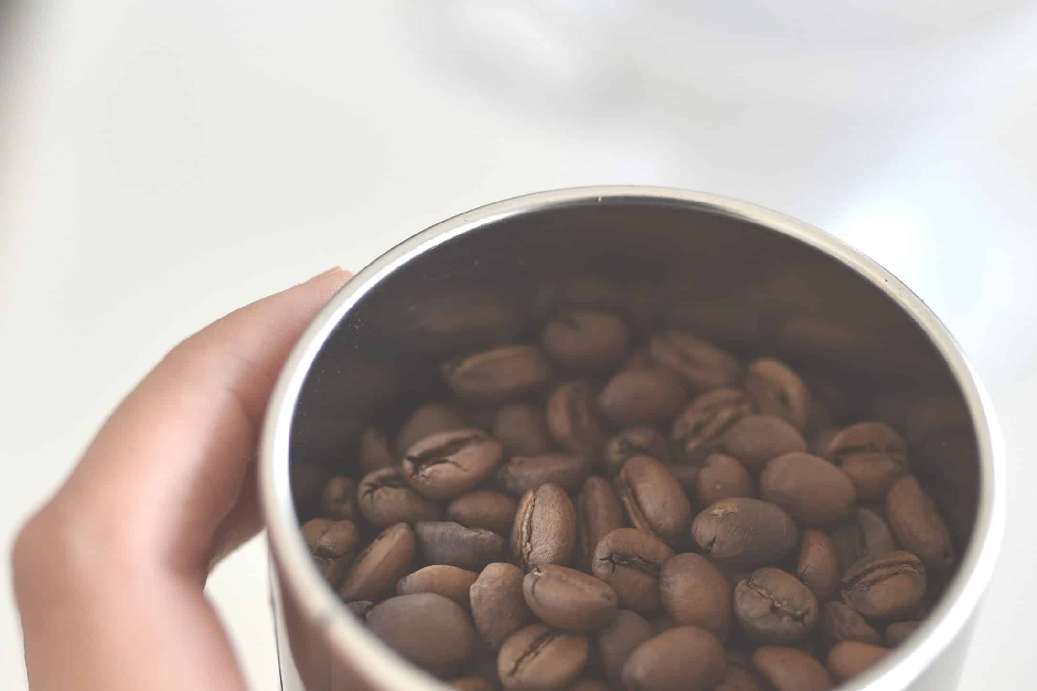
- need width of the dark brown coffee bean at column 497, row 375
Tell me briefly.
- Approximately 6 mm.
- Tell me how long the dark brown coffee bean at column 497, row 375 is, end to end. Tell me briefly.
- Looks like 12 mm.
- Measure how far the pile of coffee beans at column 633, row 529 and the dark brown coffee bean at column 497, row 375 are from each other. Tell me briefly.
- Estimated: 27 mm.
